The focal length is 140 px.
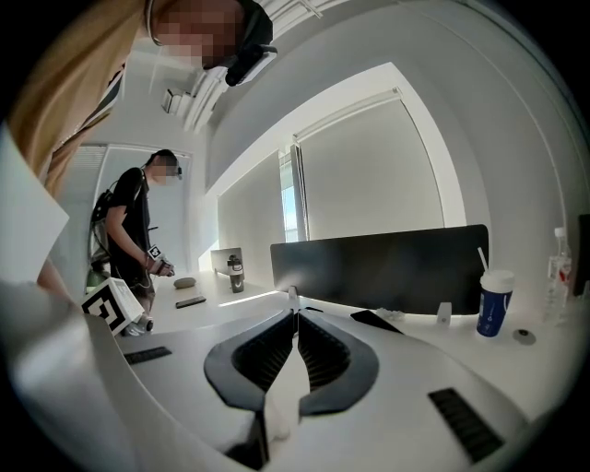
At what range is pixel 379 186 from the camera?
584 mm

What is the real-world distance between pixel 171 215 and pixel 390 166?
2.130 metres

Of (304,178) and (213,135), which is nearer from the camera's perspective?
(304,178)

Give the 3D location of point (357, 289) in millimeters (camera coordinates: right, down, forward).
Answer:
(197, 164, 412)

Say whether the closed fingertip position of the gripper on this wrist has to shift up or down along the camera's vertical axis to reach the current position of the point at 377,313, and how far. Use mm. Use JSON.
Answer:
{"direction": "down", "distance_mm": 176}

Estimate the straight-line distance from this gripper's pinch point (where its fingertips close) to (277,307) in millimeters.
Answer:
461

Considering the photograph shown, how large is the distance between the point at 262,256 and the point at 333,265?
2.409ft

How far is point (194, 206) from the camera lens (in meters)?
1.567

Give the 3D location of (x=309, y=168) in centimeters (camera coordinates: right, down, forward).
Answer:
(8.5, -44.7, 83.4)

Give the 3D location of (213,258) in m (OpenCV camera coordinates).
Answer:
(-0.897, 0.224, 1.375)

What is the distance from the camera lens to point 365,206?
63.2cm

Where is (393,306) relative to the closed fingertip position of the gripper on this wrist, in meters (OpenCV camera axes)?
(0.293, 0.149, 0.230)

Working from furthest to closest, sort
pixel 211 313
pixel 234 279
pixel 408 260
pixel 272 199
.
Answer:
pixel 272 199 > pixel 234 279 > pixel 211 313 > pixel 408 260

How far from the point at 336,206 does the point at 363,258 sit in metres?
0.410

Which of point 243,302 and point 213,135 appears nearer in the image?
point 243,302

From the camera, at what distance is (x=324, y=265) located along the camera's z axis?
0.492 m

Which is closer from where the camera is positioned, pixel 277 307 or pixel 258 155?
pixel 277 307

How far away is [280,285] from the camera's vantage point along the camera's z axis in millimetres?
649

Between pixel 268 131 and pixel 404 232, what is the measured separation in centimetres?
97.6

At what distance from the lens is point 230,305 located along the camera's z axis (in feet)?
1.761

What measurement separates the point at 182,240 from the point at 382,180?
79.64 inches

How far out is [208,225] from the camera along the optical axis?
168.9 cm

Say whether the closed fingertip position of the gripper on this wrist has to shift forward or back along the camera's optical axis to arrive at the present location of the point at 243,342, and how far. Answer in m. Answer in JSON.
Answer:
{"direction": "back", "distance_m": 0.046}

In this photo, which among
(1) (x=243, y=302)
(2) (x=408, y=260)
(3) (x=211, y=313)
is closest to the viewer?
(2) (x=408, y=260)

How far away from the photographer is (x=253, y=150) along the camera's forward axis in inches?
38.28

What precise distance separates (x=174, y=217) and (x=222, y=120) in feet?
4.950

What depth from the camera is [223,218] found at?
5.239ft
